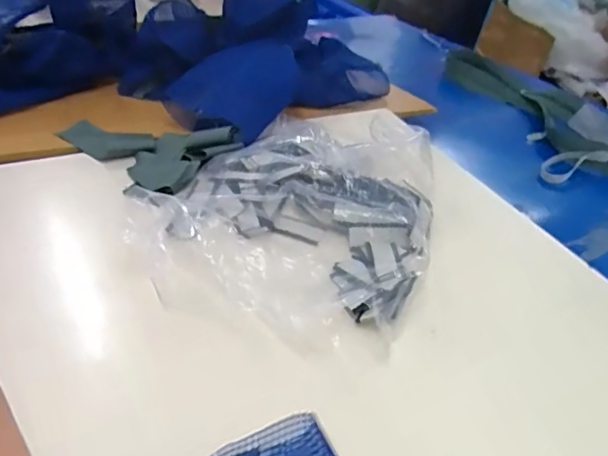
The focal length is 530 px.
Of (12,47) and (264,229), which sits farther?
(12,47)

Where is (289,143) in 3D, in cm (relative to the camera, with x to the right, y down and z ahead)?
(-1.3, -7.8, 50.0)

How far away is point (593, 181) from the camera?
742 mm

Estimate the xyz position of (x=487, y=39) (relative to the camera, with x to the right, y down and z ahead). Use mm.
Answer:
(716, -735, 2101)

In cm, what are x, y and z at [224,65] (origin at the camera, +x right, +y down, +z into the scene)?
(-9.7, -19.7, 64.7)

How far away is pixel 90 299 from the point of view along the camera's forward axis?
0.41 meters

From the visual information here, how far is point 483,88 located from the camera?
97.4 cm

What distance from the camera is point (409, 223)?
1.548 feet

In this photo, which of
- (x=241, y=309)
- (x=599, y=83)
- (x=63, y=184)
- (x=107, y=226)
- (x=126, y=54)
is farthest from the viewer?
(x=599, y=83)

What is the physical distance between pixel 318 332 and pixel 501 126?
69.0 cm

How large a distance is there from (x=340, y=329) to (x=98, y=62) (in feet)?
1.69

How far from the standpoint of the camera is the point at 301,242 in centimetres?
47.4

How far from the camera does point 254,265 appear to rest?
430mm

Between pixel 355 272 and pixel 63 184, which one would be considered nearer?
pixel 355 272

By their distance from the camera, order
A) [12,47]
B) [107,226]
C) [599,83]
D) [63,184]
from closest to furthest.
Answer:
[107,226] < [63,184] < [12,47] < [599,83]

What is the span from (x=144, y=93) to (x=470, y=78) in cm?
59.6

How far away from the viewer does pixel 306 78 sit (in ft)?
2.43

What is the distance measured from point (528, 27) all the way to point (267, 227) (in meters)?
1.78

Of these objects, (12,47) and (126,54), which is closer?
(12,47)

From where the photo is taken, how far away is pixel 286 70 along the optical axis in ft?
2.32

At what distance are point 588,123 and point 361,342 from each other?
67.0 cm

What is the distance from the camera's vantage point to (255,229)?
0.48 metres

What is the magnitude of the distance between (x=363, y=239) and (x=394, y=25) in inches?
39.49
